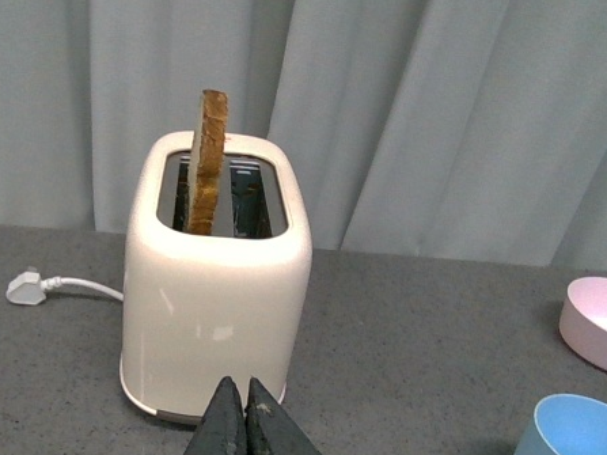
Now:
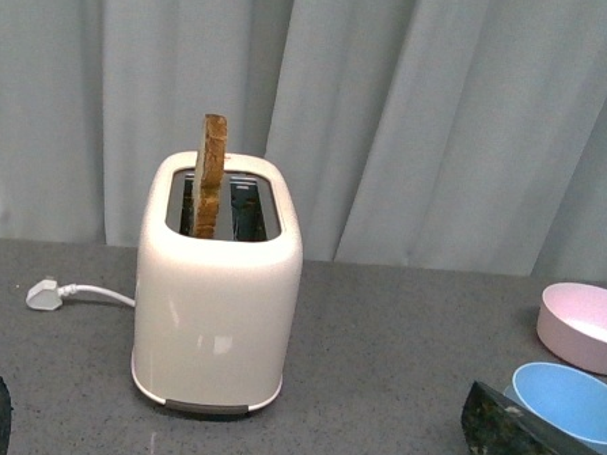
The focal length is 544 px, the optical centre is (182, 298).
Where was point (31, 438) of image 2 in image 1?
[8, 452]
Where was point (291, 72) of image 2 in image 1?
[298, 43]
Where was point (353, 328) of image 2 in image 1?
[361, 325]
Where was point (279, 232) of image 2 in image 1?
[285, 227]
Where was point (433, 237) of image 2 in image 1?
[447, 224]
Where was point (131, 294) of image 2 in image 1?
[120, 288]
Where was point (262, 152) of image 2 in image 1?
[265, 132]
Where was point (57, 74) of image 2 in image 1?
[39, 43]
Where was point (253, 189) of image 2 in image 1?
[255, 174]
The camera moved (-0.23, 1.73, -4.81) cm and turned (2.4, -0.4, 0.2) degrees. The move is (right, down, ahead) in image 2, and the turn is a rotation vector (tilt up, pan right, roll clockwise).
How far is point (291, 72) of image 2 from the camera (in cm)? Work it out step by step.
Same point in image 1: (298, 43)
Lens distortion: small
Corrected for the turn = (298, 43) rotated by (-2.4, 0.4, -0.2) degrees = (299, 70)
Disparity in x = 299 - 291 = 8 px, too small to triangulate
Estimated depth: about 57.7 cm
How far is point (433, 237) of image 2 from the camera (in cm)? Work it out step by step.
Same point in image 1: (447, 224)
Lens distortion: small
Corrected for the turn = (447, 224) rotated by (-2.4, 0.4, -0.2) degrees = (450, 246)
Disparity in x = 450 - 433 = 17 px
Pixels from centre = 450 - 182 = 268 px
Depth = (focal length * move right - pixels from centre * move ahead) / disparity = (544 * (-0.23) - 268 * (-4.81)) / 17 = (-125.12 - (-1289.08)) / 17 = 1163.96 / 17 = 68.5 cm
